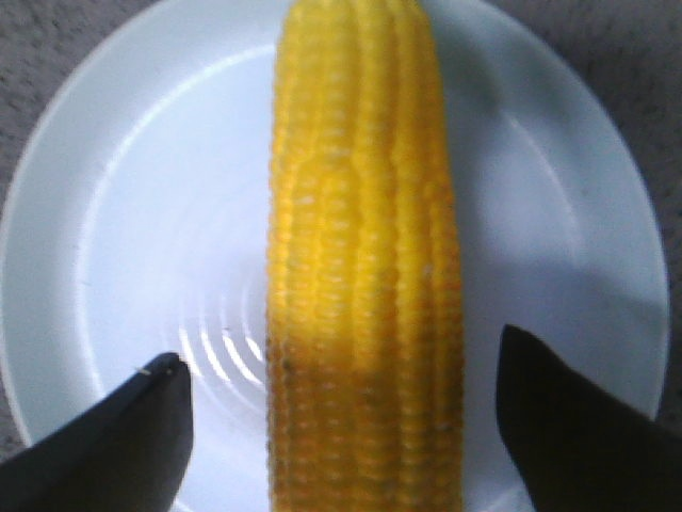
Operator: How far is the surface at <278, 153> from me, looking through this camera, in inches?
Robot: Estimated at 4.6 inches.
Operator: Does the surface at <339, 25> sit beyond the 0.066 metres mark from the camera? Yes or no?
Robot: yes
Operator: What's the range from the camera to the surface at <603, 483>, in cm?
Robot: The camera is 7.7 centimetres from the surface at <603, 483>.
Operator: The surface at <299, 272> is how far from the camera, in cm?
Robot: Around 10.9 centimetres.
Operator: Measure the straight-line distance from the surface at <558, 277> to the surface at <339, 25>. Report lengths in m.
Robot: It's about 0.089 metres.
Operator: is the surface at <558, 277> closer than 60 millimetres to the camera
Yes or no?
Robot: no
